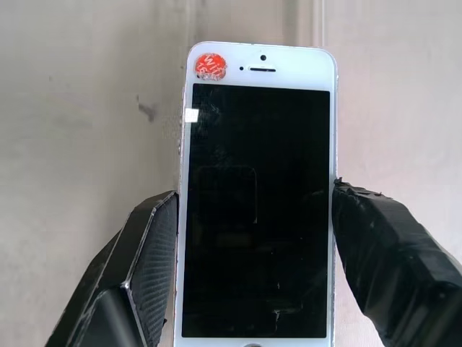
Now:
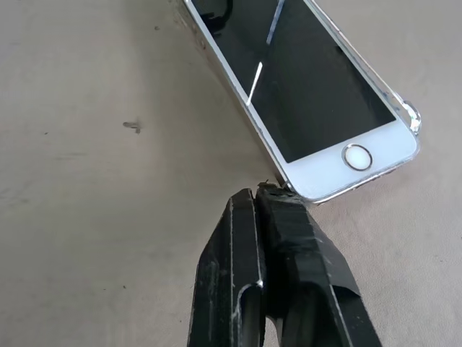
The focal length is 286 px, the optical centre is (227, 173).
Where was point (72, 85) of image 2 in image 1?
[91, 31]
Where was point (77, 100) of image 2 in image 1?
[92, 51]
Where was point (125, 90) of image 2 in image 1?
[146, 57]
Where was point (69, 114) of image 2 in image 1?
[80, 65]
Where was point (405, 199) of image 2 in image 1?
hidden
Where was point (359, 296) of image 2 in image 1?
on the gripper
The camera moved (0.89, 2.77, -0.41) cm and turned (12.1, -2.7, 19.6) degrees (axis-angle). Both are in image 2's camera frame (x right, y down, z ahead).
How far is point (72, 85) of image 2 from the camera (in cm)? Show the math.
Same point in image 1: (91, 31)
Lens distortion: small
Corrected for the turn = (91, 31) rotated by (-12.1, 2.7, -19.6) degrees = (88, 147)
Shift in y = 147 - 85 = 62 px
Pixels from centre = 147 - 173 = -26 px
Depth = (focal length * move down - pixels from centre * move ahead) / shift = (286 * 2.77 - (-26) * (-0.41)) / 62 = (792.22 - 10.66) / 62 = 781.56 / 62 = 12.6 cm
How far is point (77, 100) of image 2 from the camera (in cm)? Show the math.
Same point in image 1: (92, 51)
Lens distortion: small
Corrected for the turn = (92, 51) rotated by (-12.1, 2.7, -19.6) degrees = (93, 163)
Shift in y = 163 - 100 = 63 px
Pixels from centre = 163 - 173 = -10 px
Depth = (focal length * move down - pixels from centre * move ahead) / shift = (286 * 2.77 - (-10) * (-0.41)) / 63 = (792.22 - 4.1) / 63 = 788.12 / 63 = 12.5 cm
